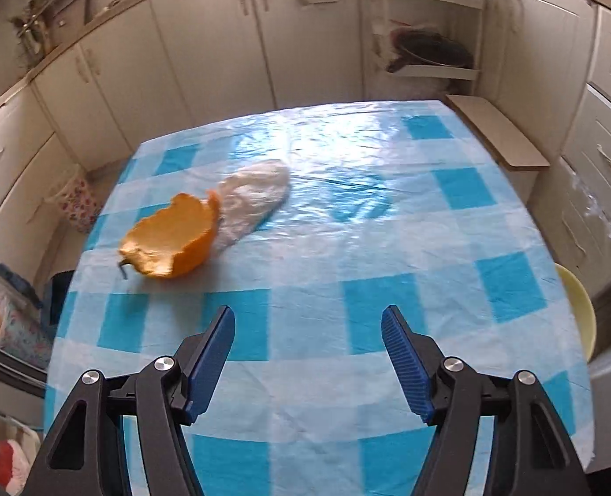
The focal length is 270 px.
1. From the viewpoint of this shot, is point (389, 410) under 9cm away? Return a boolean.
false
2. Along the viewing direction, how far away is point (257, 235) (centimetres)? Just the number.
23
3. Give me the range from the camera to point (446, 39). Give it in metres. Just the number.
0.65
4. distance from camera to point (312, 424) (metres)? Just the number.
0.14
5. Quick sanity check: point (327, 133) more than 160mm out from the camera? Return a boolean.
true
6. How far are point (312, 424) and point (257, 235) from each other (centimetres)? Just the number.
16
